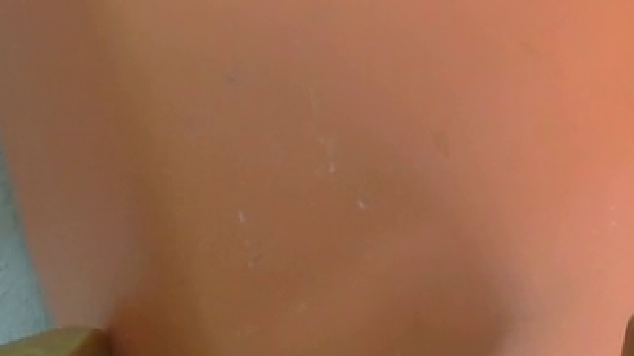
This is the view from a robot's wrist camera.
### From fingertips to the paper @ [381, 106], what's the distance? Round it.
Approximately 3 cm

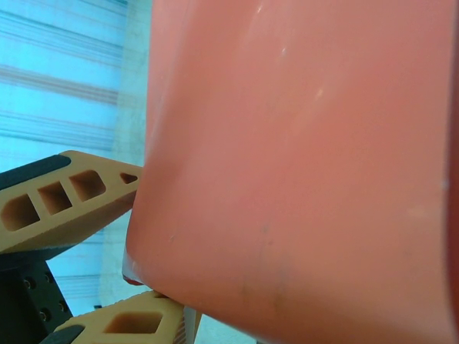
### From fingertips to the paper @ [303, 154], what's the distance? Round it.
Approximately 6 cm

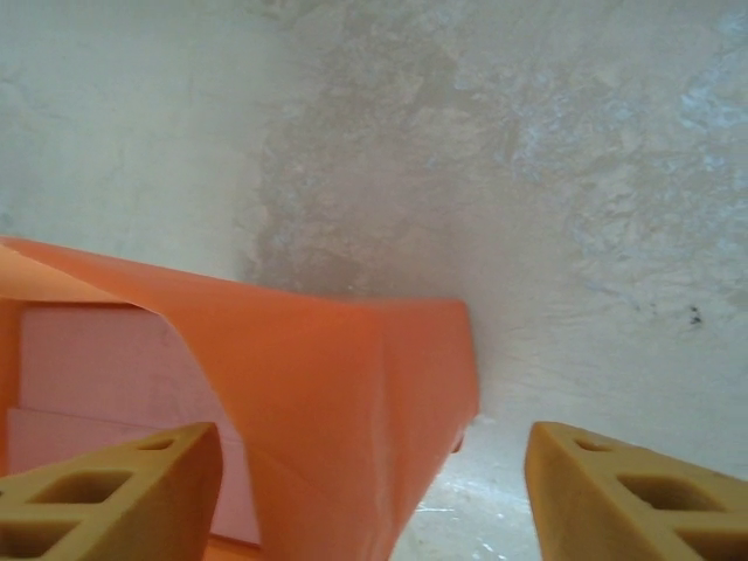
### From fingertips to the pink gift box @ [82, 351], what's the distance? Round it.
Approximately 12 cm

